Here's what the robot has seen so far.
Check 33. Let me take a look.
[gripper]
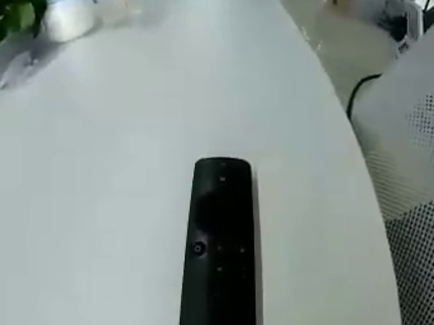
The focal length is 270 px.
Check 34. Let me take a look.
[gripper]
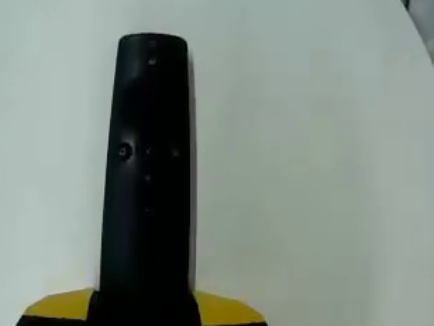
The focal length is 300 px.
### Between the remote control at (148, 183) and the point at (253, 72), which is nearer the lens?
The remote control at (148, 183)

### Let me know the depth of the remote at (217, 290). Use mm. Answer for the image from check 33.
113 mm

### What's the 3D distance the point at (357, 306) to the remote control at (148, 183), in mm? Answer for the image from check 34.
139 mm

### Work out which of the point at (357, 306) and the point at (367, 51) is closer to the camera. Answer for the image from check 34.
The point at (357, 306)

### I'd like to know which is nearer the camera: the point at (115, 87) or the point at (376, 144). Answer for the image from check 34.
The point at (115, 87)

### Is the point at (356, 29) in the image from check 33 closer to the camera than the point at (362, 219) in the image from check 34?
Nope

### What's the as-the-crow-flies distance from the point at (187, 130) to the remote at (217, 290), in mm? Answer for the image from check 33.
142 mm

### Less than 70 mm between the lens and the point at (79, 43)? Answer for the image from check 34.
Nope

